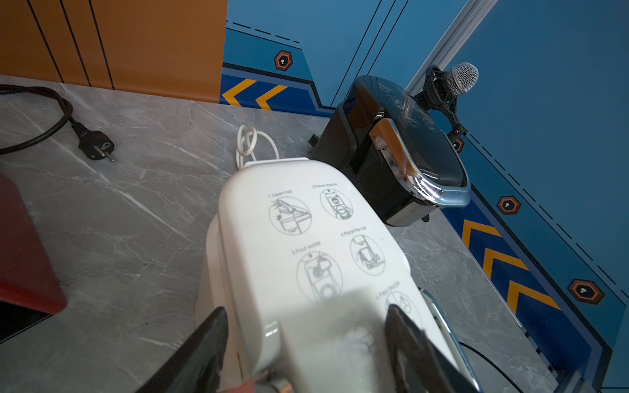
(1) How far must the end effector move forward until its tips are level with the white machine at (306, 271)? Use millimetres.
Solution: 12 mm.
